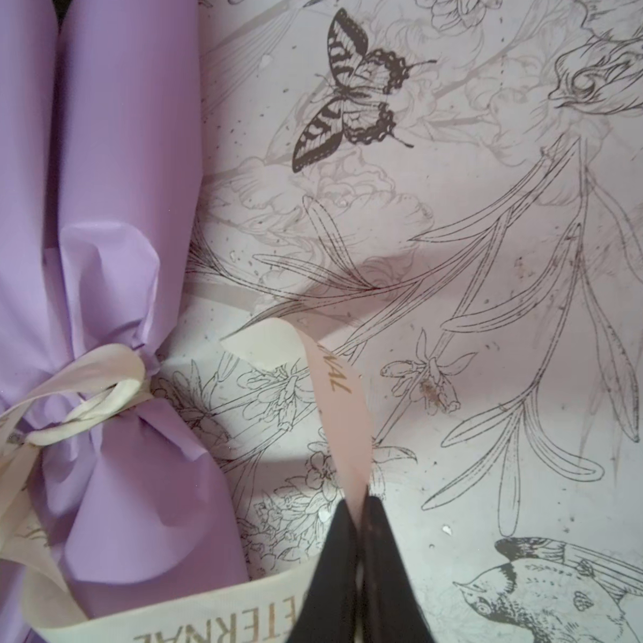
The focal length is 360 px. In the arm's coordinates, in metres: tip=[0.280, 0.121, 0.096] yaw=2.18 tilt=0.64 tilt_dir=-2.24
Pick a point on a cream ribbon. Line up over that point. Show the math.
Cream ribbon: pixel (249, 610)
Where the gripper would land: (388, 447)
Offset right in the image ≈ -0.040 m
Offset up in the image ≈ -0.039 m
Image right, in the arm's axes = (cos(yaw), sin(yaw)) = (cos(2.18), sin(2.18)) = (-0.572, 0.820)
Image up, in the arm's axes = (-sin(yaw), cos(yaw)) = (-0.820, -0.572)
Move = offset right · image right + offset up · image up = -0.040 · (-0.572, 0.820) + (-0.039) · (-0.820, -0.572) = (0.055, -0.010) m
New position = tip + move = (0.280, 0.121) + (0.055, -0.010) = (0.335, 0.111) m
Distance to move = √(0.055² + (-0.010)²) = 0.056 m
Lined up before the move (within 0.02 m)? 0.056 ≥ 0.02, so no
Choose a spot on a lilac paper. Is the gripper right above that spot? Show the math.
Lilac paper: pixel (20, 302)
Where the gripper would land: (388, 447)
Offset right in the image ≈ -0.149 m
Offset up in the image ≈ 0.063 m
Image right, in the arm's axes = (cos(yaw), sin(yaw)) = (cos(2.18), sin(2.18)) = (-0.572, 0.820)
Image up, in the arm's axes = (-sin(yaw), cos(yaw)) = (-0.820, -0.572)
Move = offset right · image right + offset up · image up = -0.149 · (-0.572, 0.820) + 0.063 · (-0.820, -0.572) = (0.034, -0.158) m
New position = tip + move = (0.280, 0.121) + (0.034, -0.158) = (0.314, -0.037) m
Distance to move = √(0.034² + (-0.158)²) = 0.162 m
Lined up (within 0.02 m)? 0.162 ≥ 0.02, so no
